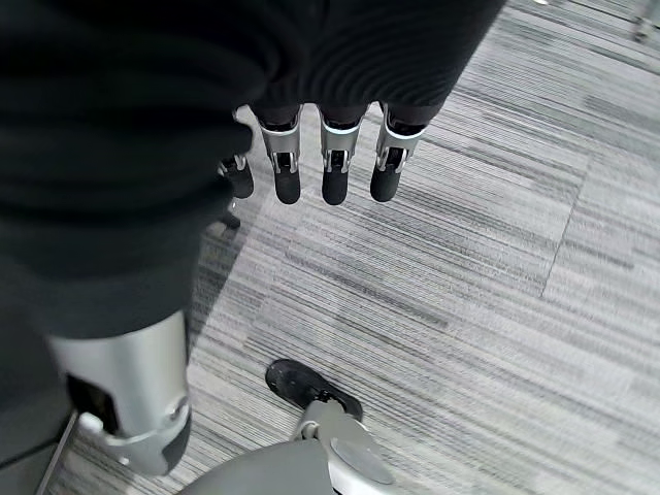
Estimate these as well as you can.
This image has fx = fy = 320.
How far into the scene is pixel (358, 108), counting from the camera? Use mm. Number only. 122
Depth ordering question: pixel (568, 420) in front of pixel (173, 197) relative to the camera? No.
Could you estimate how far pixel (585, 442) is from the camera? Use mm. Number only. 524
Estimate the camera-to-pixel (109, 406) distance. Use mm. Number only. 77
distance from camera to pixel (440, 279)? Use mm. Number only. 587
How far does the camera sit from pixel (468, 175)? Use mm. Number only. 613
